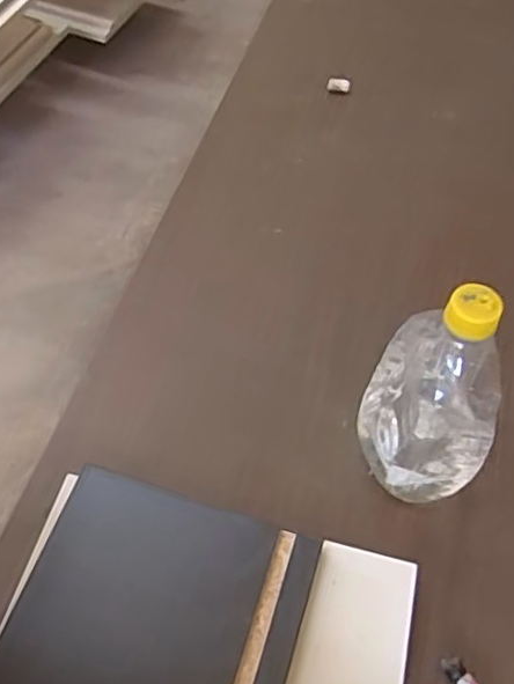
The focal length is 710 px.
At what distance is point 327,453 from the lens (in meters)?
0.568

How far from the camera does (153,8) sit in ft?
6.569

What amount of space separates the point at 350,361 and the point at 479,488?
146 millimetres

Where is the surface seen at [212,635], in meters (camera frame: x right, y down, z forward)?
(-0.027, 0.180, 0.429)

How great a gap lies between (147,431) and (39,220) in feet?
3.568

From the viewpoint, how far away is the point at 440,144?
0.792 meters

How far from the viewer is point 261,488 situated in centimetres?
56.7

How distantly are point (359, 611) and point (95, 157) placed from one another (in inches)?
56.15

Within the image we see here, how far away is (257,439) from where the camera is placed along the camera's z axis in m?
0.582

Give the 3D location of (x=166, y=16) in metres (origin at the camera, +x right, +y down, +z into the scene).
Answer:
(-0.252, -0.904, 1.998)

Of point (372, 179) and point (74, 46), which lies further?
point (74, 46)

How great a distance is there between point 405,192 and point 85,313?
2.769ft

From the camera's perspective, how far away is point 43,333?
1.351 meters

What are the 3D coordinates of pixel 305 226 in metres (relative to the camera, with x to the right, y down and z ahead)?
(0.047, -0.113, 0.697)

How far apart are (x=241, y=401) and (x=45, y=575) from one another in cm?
21.3

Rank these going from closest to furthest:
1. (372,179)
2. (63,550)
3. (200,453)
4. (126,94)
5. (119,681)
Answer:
(119,681) < (63,550) < (200,453) < (372,179) < (126,94)

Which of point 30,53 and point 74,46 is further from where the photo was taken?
point 74,46

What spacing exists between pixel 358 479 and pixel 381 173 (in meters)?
0.341

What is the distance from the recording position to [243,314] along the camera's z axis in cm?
62.5

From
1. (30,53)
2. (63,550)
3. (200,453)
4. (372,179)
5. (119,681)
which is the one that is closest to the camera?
(119,681)

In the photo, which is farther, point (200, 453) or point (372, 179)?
point (372, 179)

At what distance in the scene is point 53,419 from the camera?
4.113ft

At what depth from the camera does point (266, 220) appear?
2.275 ft
